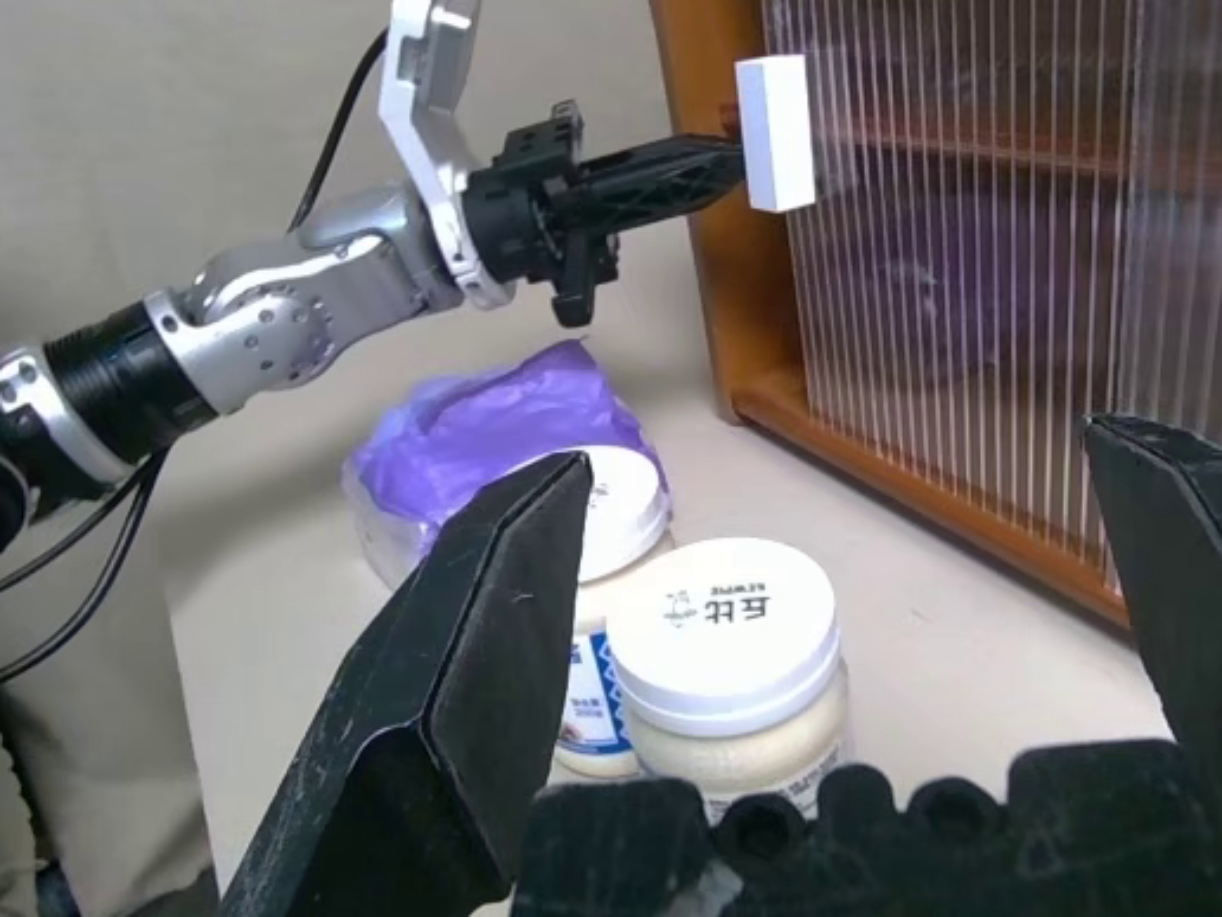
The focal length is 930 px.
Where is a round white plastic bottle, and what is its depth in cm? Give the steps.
Pixel: (723, 636)
Endpoints: (623, 698), (841, 663)
Span in pixels = sqrt((841 - 623)**2 + (698 - 663)**2) = 221 px
Physical span ~ 4.7 cm
Depth = focal length * physical span / span in pixels = 930 * 4.7 / 221 = 19.8 cm
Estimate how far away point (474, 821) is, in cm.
7.1
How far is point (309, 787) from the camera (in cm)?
6.3
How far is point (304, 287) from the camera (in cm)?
35.5
